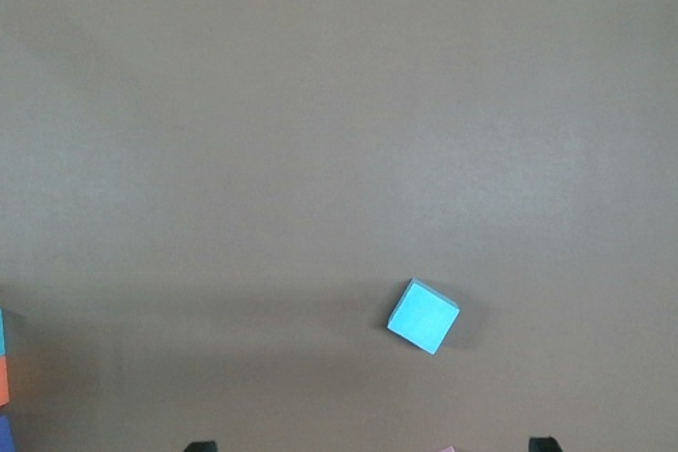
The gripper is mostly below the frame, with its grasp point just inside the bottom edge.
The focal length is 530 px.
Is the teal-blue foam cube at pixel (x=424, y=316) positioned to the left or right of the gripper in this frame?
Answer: Compared with the jaws, the teal-blue foam cube at pixel (x=424, y=316) is off to the right.
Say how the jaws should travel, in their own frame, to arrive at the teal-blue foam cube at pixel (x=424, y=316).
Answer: Using the gripper's own axes, the move from the fingertips to the teal-blue foam cube at pixel (x=424, y=316) is 3.0 cm to the right, 5.8 cm down and 41.6 cm forward.
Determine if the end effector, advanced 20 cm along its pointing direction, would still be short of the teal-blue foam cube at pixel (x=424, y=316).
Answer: Yes.
